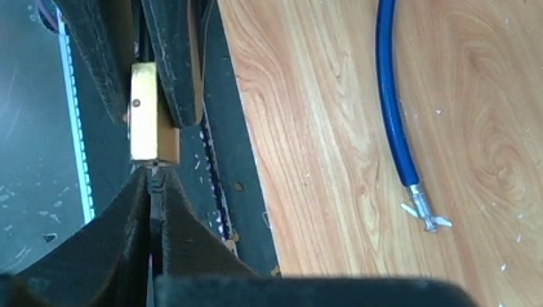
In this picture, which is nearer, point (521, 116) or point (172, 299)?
point (172, 299)

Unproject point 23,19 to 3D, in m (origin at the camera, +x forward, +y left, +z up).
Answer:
(0.539, 0.259, 0.139)

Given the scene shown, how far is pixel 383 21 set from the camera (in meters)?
0.42

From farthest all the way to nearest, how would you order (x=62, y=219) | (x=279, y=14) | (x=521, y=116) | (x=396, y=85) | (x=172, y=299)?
(x=62, y=219), (x=279, y=14), (x=396, y=85), (x=521, y=116), (x=172, y=299)

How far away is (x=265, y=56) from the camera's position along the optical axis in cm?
45.7

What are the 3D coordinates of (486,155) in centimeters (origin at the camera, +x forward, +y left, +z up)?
(40.2, -14.1, 0.0)

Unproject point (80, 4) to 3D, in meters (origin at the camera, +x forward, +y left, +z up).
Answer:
(0.120, 0.044, 0.034)

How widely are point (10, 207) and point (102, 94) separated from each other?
0.43m

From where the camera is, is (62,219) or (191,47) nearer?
(191,47)

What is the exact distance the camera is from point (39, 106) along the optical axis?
1.703 ft

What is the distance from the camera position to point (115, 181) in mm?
483

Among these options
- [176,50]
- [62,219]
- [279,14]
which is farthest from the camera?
[62,219]

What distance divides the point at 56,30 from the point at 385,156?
1.108 ft

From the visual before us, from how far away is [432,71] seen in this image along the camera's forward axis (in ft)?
1.37

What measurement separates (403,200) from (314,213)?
0.06 meters

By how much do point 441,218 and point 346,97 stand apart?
0.11 meters

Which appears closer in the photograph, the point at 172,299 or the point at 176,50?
the point at 172,299

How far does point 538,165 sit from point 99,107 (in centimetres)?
34.9

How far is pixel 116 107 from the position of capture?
147mm

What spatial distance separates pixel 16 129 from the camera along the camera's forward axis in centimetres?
52.5

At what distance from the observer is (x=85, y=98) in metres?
0.50

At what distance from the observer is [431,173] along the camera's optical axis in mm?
410

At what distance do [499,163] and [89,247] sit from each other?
0.36 metres
